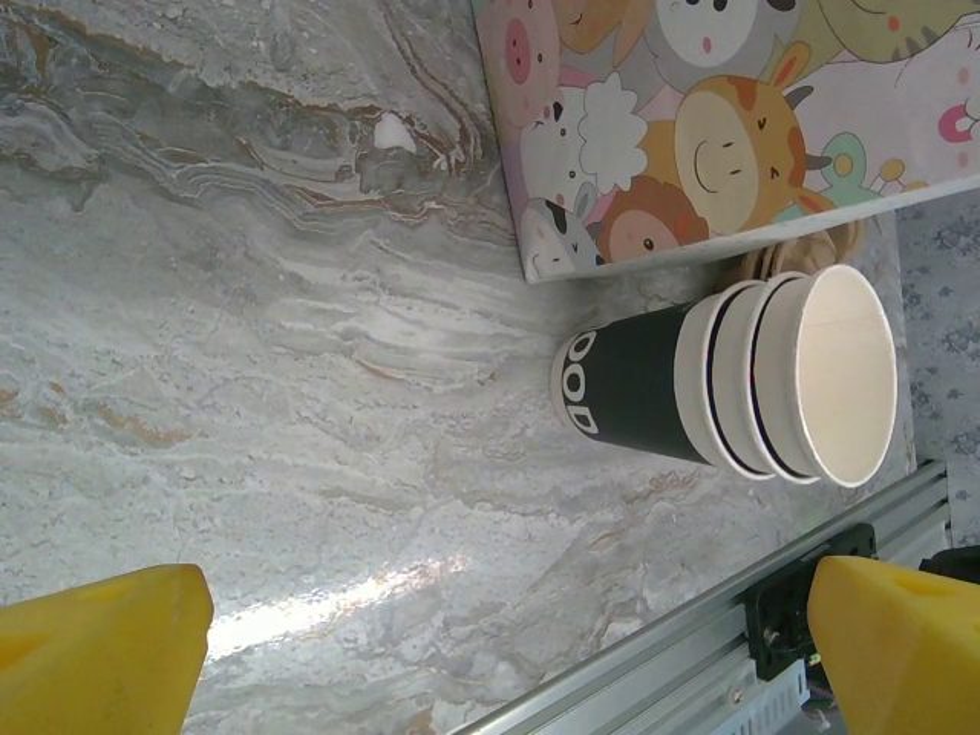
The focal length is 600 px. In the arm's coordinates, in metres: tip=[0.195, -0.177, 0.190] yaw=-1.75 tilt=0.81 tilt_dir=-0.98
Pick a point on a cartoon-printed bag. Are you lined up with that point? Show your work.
Cartoon-printed bag: pixel (676, 130)
Going straight down, the gripper lands at: (235, 486)
Offset right in the image ≈ 0.125 m
Offset up in the image ≈ 0.135 m
Image right, in the arm's axes = (cos(yaw), sin(yaw)) = (cos(-1.75), sin(-1.75)) = (-0.178, -0.984)
Image up, in the arm's axes = (-sin(yaw), cos(yaw)) = (0.984, -0.178)
Move = offset right × image right + offset up × image up = 0.125 × (-0.178, -0.984) + 0.135 × (0.984, -0.178) = (0.111, -0.147) m
Target = tip + move = (0.195, -0.177) + (0.111, -0.147) = (0.306, -0.324) m
Distance to move = √(0.111² + (-0.147)²) = 0.184 m
Lined up (within 0.02 m)? 0.184 ≥ 0.02, so no
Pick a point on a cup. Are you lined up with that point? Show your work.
Cup: pixel (824, 345)
Going straight down, the gripper lands at: (235, 486)
Offset right in the image ≈ 0.199 m
Offset up in the image ≈ 0.057 m
Image right, in the arm's axes = (cos(yaw), sin(yaw)) = (cos(-1.75), sin(-1.75)) = (-0.178, -0.984)
Image up, in the arm's axes = (-sin(yaw), cos(yaw)) = (0.984, -0.178)
Move = offset right × image right + offset up × image up = 0.199 × (-0.178, -0.984) + 0.057 × (0.984, -0.178) = (0.021, -0.206) m
Target = tip + move = (0.195, -0.177) + (0.021, -0.206) = (0.216, -0.383) m
Distance to move = √(0.021² + (-0.206)²) = 0.207 m
Lined up (within 0.02 m)? 0.207 ≥ 0.02, so no
